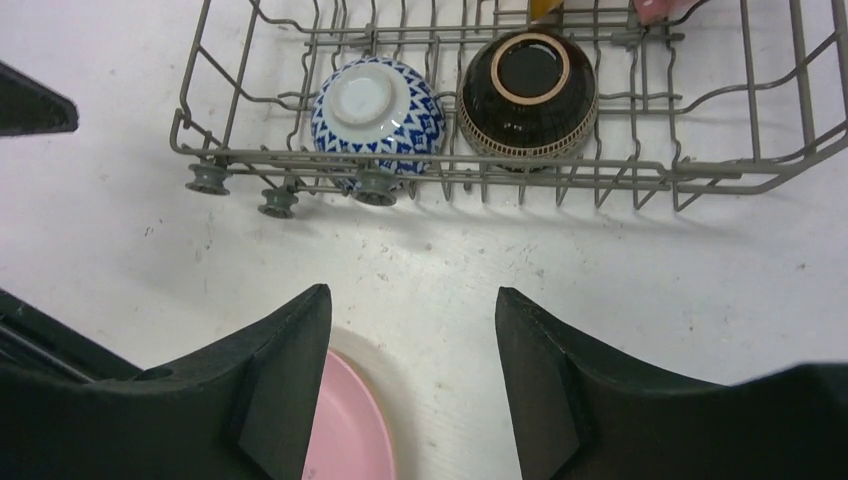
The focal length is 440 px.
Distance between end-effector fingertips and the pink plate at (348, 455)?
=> About 22.7 cm.
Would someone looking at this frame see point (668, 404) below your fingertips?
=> Yes.
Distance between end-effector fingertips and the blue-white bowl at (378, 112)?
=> About 20.5 cm.
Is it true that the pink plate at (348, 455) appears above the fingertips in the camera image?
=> No.
